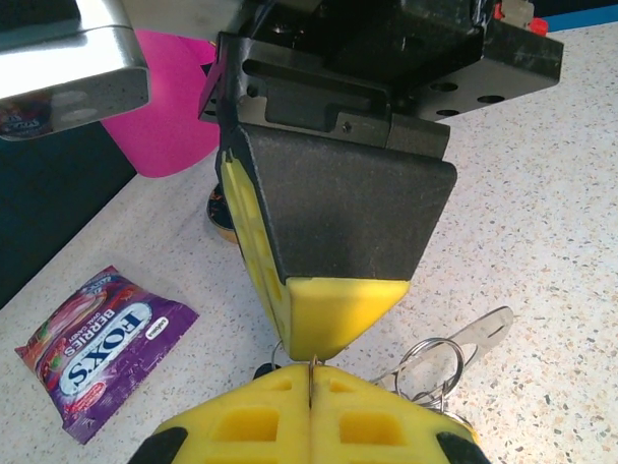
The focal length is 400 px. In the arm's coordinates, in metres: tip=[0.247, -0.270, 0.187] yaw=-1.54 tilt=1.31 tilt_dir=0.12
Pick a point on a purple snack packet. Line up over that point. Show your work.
Purple snack packet: at (106, 338)
Going straight down, the gripper lands: below the picture
Error right in the picture ≈ -0.248 m
Error up in the picture ≈ 0.155 m
Picture right, in the arm's axes = (cos(yaw), sin(yaw)) = (cos(-1.54), sin(-1.54)) = (0.031, -1.000)
Picture up, in the arm's axes = (-sin(yaw), cos(yaw)) = (1.000, 0.031)
Move = error right · picture right + error up · picture up = -0.248 · (0.031, -1.000) + 0.155 · (1.000, 0.031) = (0.147, 0.253) m
Target = tip + move = (0.247, -0.270) + (0.147, 0.253) = (0.394, -0.017) m
Length of the move = √(0.147² + 0.253²) = 0.293 m
Lined up before moving (within 0.02 m)? 0.293 ≥ 0.02, so no
